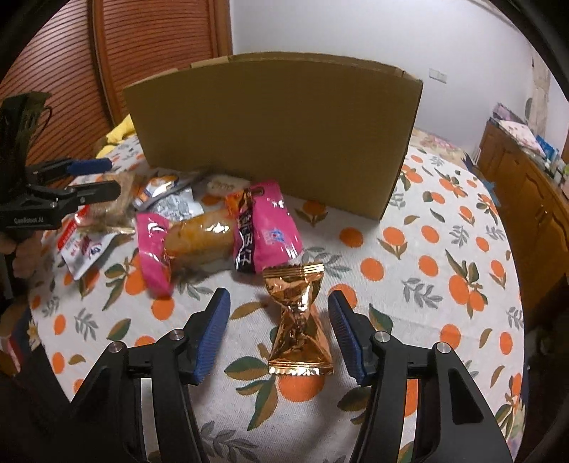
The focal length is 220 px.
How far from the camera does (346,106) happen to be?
0.384 ft

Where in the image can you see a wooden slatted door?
[142, 53]

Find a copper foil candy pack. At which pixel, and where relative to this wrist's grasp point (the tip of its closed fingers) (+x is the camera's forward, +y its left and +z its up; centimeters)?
(299, 321), offset (-1.9, -0.9, -0.9)

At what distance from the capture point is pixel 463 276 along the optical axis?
0.440 feet

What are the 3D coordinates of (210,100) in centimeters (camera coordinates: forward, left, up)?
(15.0, 5.7, 11.1)

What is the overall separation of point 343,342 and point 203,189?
189mm

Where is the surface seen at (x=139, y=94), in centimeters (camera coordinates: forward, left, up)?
(16.5, 15.3, 15.5)

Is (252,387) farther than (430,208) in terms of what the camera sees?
No

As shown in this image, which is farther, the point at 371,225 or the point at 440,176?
the point at 440,176

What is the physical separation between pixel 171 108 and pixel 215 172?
0.084m

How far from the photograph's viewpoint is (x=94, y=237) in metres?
0.154

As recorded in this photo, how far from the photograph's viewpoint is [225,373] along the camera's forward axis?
104 mm

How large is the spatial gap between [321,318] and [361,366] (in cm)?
5.9

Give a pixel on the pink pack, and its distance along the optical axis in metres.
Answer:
(213, 235), 0.132 metres

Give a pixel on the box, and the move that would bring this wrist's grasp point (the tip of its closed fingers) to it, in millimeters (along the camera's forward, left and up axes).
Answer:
(273, 132), offset (25, 5, 116)

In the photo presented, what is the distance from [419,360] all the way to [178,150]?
267mm

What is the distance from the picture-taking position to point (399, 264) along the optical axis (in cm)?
14.8

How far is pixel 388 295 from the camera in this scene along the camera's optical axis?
13.2 cm

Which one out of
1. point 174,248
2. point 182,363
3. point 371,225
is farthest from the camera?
point 371,225

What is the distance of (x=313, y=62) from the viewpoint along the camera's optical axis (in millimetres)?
101

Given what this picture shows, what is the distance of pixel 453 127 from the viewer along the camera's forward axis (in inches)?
52.54

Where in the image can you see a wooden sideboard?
(526, 185)
